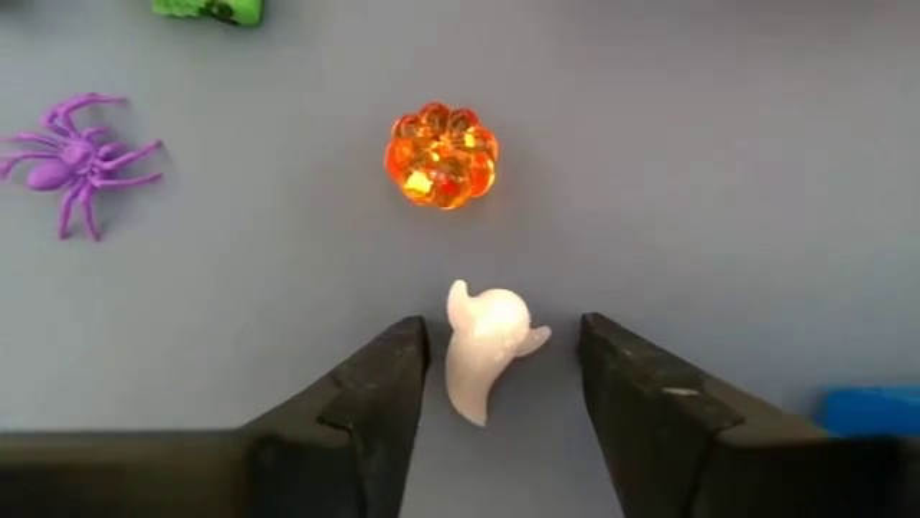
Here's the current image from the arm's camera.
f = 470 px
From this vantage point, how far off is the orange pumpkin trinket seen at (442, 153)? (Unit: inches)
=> 3.7 inches
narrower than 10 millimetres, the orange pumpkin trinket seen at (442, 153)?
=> no
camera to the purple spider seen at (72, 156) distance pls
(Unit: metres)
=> 0.100 metres
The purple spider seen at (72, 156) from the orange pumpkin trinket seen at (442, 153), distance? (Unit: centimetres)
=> 8.1 centimetres
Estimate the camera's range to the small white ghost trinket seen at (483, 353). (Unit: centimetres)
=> 9.6 centimetres
